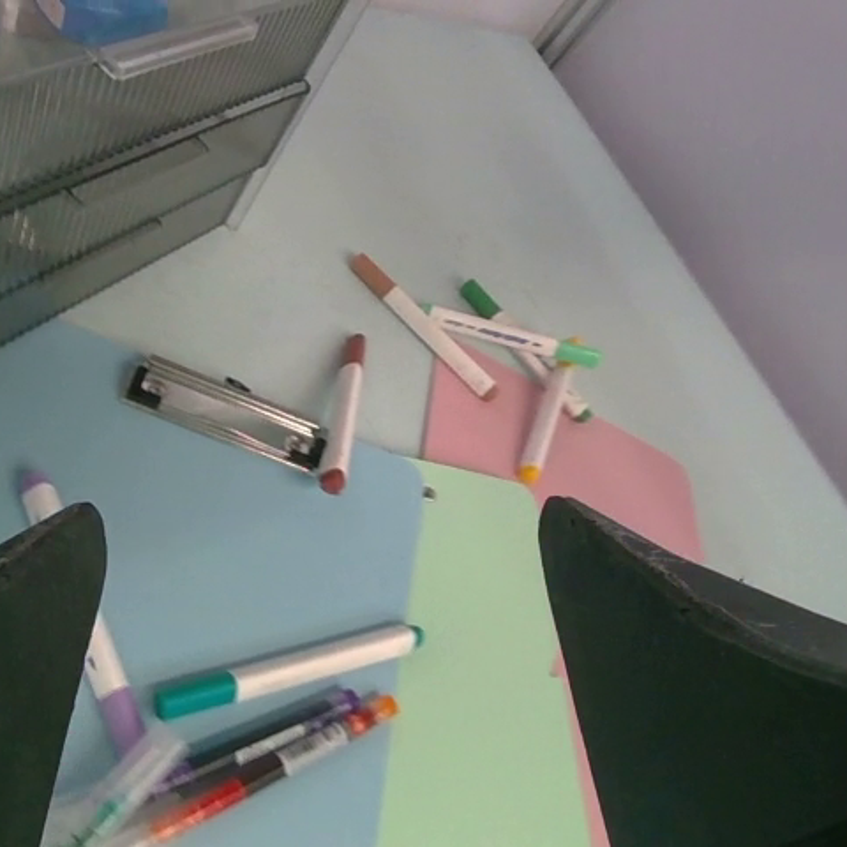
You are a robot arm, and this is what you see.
(1) In Hebrew reading order, which of the teal-capped marker seen at <314, 662> or the purple marker seen at <39, 494> would be read last?
Solution: the purple marker
(2) Moving the center of a region of interest from the purple marker seen at <39, 494> over to the teal-capped marker seen at <314, 662>, is the horizontal move to the left or right?
Solution: right
